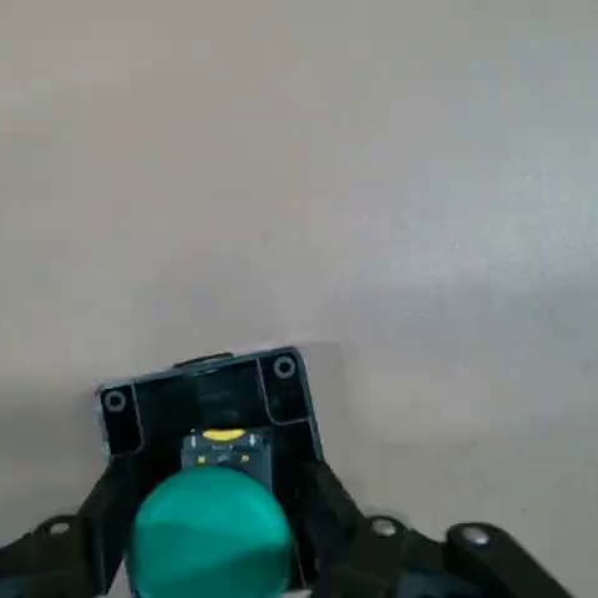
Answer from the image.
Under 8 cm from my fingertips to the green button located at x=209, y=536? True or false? true
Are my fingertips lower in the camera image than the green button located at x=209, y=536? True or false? false
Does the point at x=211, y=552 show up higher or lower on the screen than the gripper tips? lower
